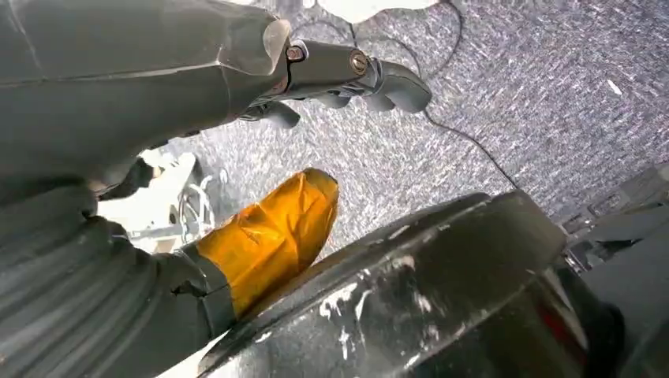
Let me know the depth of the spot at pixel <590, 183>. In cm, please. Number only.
61.0
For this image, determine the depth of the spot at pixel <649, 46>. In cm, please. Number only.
53.8
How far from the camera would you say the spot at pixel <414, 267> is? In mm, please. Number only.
60
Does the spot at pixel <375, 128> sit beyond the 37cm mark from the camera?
yes
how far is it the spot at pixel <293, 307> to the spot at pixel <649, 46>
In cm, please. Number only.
73.6
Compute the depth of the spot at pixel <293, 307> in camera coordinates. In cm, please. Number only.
6.4
